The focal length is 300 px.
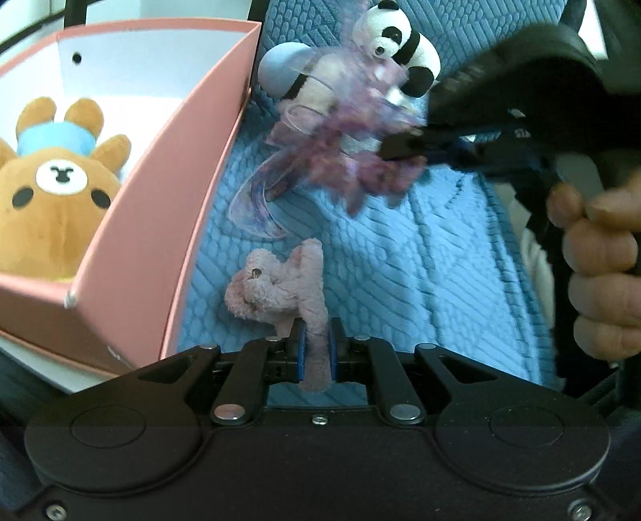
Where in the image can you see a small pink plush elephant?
[277, 285]

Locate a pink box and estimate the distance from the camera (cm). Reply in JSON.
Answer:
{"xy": [160, 225], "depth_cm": 12.7}

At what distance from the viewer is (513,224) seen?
35.2 cm

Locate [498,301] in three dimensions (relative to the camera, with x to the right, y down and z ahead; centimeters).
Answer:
(19.1, 4.9, 27.8)

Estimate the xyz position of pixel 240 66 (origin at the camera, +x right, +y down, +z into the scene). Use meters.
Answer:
(-0.071, -0.169, 0.223)

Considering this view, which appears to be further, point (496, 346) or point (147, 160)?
point (496, 346)

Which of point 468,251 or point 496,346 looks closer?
point 496,346

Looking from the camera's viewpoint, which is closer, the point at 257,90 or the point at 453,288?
the point at 453,288

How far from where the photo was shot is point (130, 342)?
99mm

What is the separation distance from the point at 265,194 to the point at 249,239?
0.171ft

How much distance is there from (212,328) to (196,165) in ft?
0.356

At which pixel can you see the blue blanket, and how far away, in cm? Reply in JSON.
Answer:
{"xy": [421, 261], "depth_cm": 28.1}

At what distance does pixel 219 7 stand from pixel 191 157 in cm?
28.9

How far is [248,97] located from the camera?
32.0cm

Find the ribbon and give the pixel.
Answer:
(329, 156)

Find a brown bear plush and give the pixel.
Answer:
[56,200]

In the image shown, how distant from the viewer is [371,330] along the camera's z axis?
0.226 m

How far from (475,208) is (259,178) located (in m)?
0.286

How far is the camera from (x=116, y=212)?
0.079m

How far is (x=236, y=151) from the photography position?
297 mm

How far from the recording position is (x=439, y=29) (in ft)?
0.880

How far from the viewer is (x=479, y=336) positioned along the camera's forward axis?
0.811 ft
